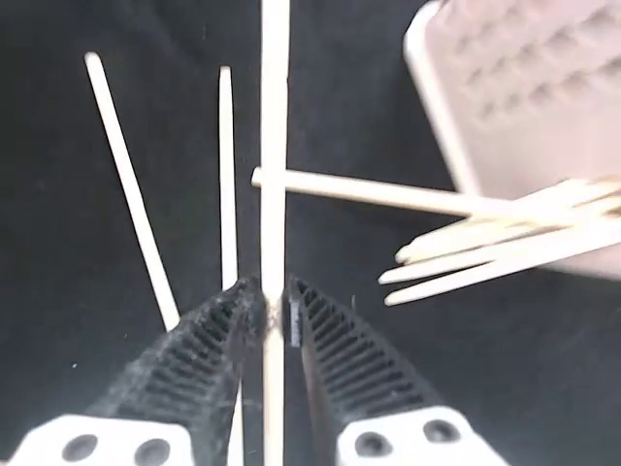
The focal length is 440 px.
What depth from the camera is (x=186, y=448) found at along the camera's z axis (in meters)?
0.07

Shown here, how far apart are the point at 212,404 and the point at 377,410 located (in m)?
0.03

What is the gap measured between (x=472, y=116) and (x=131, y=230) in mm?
161

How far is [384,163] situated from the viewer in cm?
21.7

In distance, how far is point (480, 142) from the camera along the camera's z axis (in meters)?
0.20

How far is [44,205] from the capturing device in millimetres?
187

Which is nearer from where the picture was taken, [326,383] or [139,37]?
[326,383]

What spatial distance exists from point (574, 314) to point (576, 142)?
140mm

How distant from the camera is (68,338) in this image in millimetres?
190

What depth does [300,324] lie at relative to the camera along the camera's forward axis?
11.7 cm

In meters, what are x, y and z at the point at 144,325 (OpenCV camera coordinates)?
(-0.071, 0.044, 0.197)

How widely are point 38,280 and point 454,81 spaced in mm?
203

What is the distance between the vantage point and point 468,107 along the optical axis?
0.20 m

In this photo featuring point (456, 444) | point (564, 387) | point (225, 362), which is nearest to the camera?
point (456, 444)

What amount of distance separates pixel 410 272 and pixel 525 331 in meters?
0.08

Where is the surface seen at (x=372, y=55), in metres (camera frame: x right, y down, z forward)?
(0.032, -0.082, 0.213)

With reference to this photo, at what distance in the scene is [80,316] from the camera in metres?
0.19

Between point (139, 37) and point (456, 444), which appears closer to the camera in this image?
point (456, 444)

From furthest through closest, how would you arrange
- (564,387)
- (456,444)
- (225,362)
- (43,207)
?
(564,387) → (43,207) → (225,362) → (456,444)

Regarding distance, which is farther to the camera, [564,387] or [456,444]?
[564,387]

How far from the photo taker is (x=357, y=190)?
0.22 m

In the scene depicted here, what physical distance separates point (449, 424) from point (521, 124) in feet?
0.44

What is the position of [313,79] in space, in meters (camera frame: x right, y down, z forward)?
(0.004, -0.069, 0.207)
